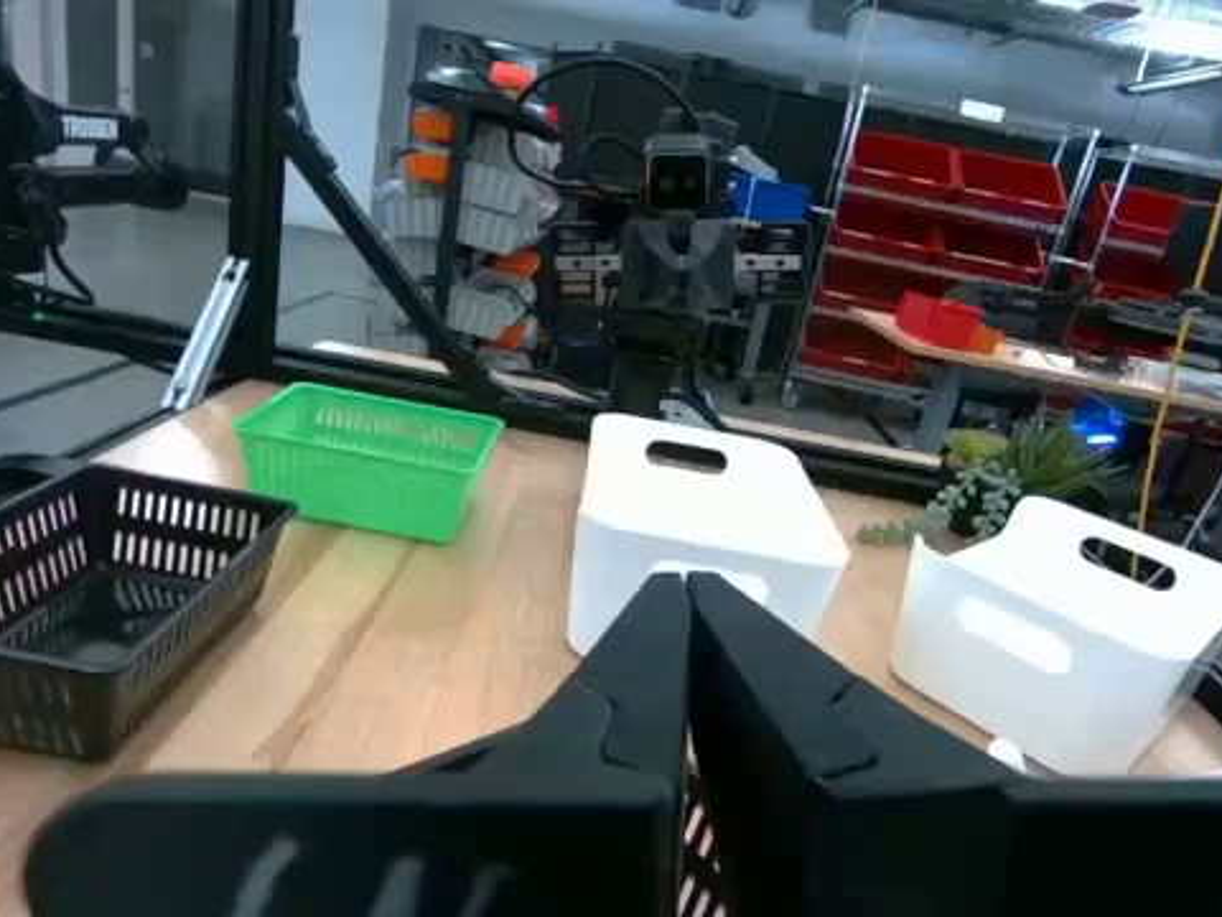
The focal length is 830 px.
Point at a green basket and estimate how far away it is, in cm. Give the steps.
Position in the image: (375, 459)
Opposite edges: (240, 438), (475, 481)
Size in pixels = √((475 − 240)² + (481 − 438)²) = 239 px
Real size ≈ 14.1 cm
Distance from the camera = focal length × real size / size in pixels = 830 × 14.1 / 239 = 49.0 cm
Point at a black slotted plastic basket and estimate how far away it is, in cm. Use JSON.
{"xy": [64, 584], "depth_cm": 38.4}
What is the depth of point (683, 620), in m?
0.09
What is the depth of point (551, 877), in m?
0.04
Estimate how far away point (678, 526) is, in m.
0.41
